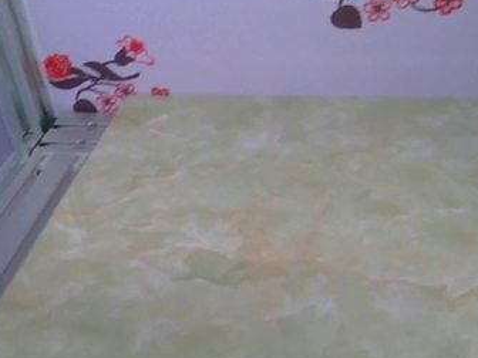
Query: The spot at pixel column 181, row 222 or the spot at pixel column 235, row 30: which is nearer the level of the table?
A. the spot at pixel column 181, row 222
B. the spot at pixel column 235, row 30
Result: A.
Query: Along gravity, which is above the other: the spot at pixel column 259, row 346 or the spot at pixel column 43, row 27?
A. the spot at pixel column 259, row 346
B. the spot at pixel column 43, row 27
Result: B.
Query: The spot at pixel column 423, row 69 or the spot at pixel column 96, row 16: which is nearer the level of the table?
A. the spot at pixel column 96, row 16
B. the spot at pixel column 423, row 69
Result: B.
